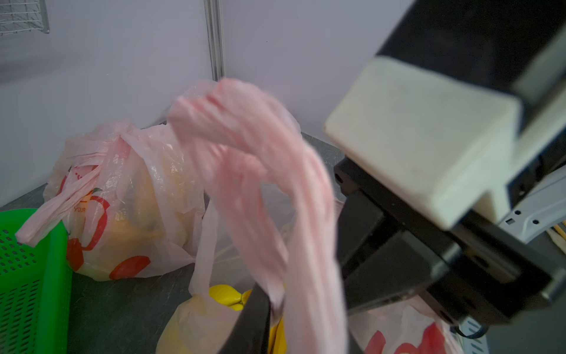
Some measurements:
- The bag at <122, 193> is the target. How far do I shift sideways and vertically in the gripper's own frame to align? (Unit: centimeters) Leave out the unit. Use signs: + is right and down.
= [-23.0, 6.1]
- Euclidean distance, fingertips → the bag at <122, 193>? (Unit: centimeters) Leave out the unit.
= 29.7
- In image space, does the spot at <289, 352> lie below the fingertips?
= yes
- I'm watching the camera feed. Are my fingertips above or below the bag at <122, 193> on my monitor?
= below
